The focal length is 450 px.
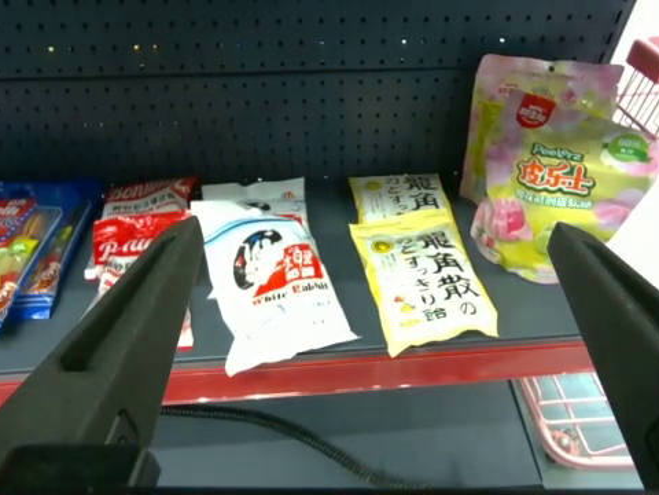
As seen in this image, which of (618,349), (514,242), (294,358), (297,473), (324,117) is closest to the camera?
(618,349)

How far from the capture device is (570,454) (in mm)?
739

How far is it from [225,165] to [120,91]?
151 millimetres

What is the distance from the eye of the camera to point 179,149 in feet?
1.998

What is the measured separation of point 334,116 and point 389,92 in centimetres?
7.4

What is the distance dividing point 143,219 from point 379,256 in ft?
0.937

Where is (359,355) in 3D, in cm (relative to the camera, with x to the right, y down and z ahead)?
(3.0, 11.0, 45.6)

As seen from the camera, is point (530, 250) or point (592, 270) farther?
point (530, 250)

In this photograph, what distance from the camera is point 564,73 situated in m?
0.517

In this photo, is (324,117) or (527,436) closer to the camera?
(324,117)

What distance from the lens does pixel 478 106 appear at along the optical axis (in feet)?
1.782

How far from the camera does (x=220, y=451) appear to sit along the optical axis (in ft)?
2.462

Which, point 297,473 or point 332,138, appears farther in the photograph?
point 297,473

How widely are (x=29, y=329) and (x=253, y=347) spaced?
0.252 meters

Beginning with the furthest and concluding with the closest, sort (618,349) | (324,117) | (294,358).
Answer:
(324,117)
(294,358)
(618,349)

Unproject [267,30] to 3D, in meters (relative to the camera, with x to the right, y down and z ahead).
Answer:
(-0.068, -0.238, 0.509)

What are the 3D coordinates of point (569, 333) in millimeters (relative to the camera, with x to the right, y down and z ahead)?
(259, 93, 479)

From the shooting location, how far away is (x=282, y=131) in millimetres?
596

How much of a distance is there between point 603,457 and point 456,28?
71.4cm

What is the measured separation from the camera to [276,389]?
46.7cm

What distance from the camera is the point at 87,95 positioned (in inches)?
21.83

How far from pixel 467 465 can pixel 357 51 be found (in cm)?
64.6

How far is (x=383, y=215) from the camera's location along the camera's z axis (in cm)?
58.3
